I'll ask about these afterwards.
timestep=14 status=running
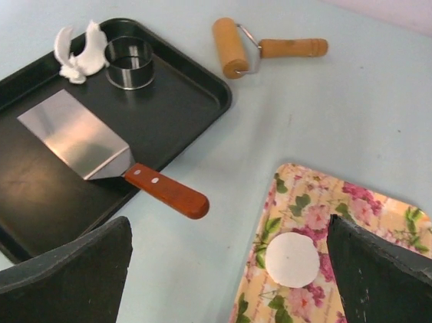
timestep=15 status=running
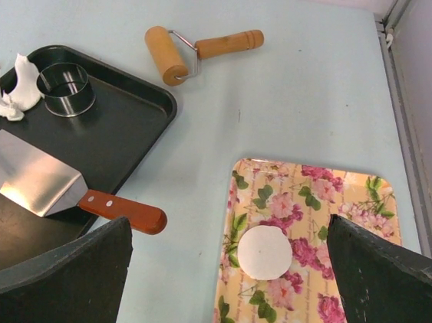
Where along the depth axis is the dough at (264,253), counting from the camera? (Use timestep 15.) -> 38.4 centimetres
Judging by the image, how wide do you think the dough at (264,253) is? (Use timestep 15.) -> 6.4 centimetres
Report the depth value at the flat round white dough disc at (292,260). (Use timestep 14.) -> 38.2 centimetres
